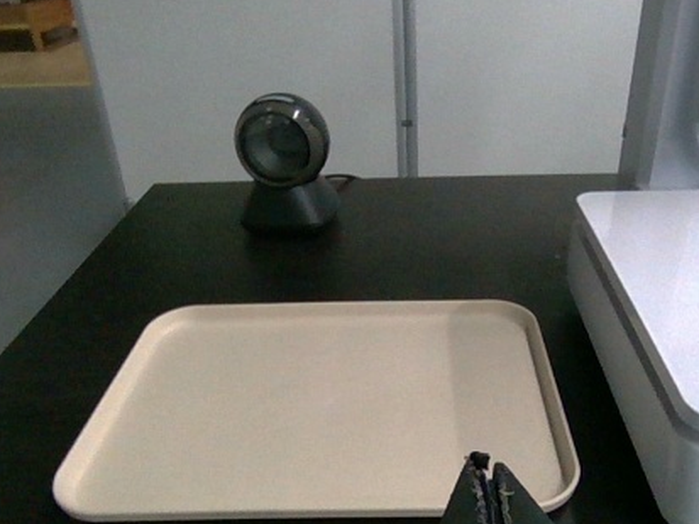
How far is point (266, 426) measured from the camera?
444mm

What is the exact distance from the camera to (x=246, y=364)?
1.672ft

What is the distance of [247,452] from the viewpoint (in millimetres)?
423

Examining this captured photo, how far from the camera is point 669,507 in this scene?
31.6 cm

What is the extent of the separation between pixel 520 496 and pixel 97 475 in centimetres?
38.7

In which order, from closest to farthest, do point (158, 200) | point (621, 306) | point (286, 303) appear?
point (621, 306), point (286, 303), point (158, 200)

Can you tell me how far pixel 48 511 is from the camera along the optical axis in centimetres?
39.7

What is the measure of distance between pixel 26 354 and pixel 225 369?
16.3 cm

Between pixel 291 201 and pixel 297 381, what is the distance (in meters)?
0.265

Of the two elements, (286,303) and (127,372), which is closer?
(127,372)

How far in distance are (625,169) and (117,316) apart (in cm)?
48.4

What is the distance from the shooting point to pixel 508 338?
1.662ft

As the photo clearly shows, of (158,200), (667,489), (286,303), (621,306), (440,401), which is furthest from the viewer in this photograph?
(158,200)

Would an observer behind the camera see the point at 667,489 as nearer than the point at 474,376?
Yes

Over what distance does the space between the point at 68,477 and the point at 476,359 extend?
27.6 centimetres

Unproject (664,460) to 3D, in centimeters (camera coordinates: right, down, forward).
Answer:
(15.7, 9.9, 31.8)

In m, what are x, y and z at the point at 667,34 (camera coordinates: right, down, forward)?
(0.263, -0.189, 0.558)

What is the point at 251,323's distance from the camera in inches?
22.15

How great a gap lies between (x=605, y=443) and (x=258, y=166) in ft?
1.450

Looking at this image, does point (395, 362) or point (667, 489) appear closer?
point (667, 489)

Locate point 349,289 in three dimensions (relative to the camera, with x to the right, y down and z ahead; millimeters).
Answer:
(1, 25, 603)

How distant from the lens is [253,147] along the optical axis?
0.697 m

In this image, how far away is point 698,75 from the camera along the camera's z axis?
1.794 feet
